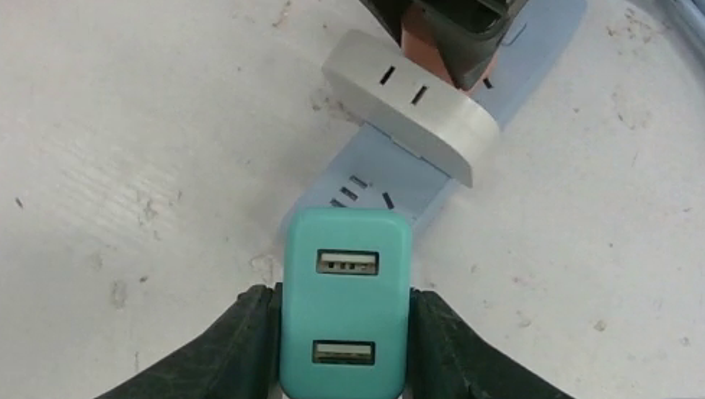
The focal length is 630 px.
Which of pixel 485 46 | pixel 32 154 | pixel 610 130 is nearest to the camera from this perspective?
pixel 485 46

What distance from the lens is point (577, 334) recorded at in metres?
0.281

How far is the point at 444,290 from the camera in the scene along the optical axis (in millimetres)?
276

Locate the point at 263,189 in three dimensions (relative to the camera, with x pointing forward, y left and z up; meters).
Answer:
(0.275, 0.039, 0.004)

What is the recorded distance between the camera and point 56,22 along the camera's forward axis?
0.280m

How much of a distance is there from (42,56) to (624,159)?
0.906ft

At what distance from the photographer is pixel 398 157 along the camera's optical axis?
23.9 cm

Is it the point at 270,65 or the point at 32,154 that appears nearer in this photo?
the point at 32,154

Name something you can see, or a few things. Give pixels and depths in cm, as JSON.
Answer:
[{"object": "teal plug", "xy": [343, 311], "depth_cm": 12.8}]

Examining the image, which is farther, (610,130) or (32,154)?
(610,130)

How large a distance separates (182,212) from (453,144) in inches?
4.96

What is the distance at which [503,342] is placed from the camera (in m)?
0.274

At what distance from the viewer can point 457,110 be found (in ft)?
0.658

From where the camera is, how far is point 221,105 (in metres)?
0.282

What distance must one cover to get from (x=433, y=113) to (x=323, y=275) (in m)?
0.090

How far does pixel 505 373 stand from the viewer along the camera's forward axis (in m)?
0.092

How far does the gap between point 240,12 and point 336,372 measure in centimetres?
21.4

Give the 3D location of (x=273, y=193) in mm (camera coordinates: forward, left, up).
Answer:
(275, 35, 2)
